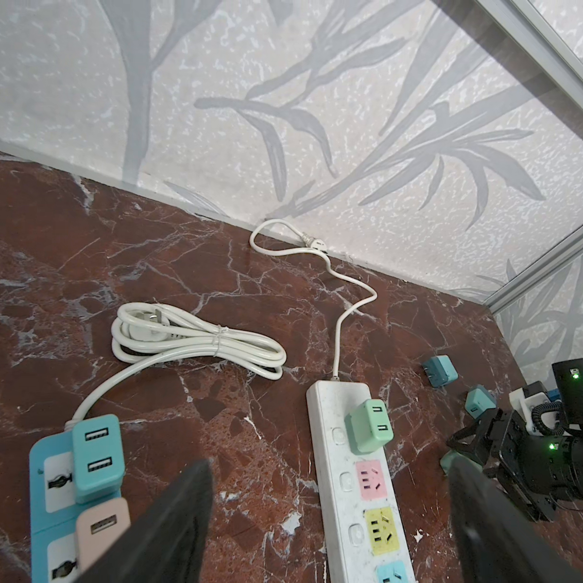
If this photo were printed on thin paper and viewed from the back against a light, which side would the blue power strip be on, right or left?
Right.
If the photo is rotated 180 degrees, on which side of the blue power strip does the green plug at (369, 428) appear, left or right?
Left.
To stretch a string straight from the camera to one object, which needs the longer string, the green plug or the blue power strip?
The green plug.
